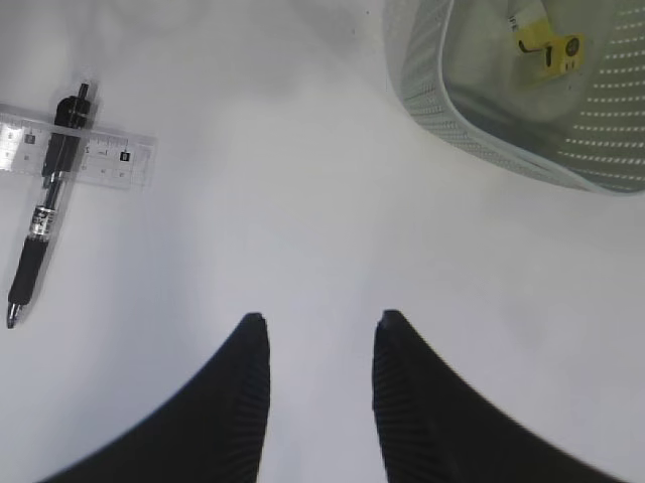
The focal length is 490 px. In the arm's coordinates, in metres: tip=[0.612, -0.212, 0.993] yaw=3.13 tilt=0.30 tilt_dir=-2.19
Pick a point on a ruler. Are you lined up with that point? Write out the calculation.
Ruler: at (102, 156)
Where the gripper would land: (258, 206)
Gap right in the picture ≈ -0.089 m
Gap up in the picture ≈ 0.032 m
Picture right, in the arm's axes = (cos(yaw), sin(yaw)) = (cos(3.13), sin(3.13)) = (-1.000, 0.012)
Picture up, in the arm's axes = (-sin(yaw), cos(yaw)) = (-0.012, -1.000)
Move = gap right × picture right + gap up × picture up = -0.089 × (-1.000, 0.012) + 0.032 × (-0.012, -1.000) = (0.089, -0.033) m
Goal = tip + move = (0.612, -0.212) + (0.089, -0.033) = (0.701, -0.245) m
Length of the move = √(0.089² + (-0.033)²) = 0.095 m
Lined up (within 0.02 m)? 0.095 ≥ 0.02, so no
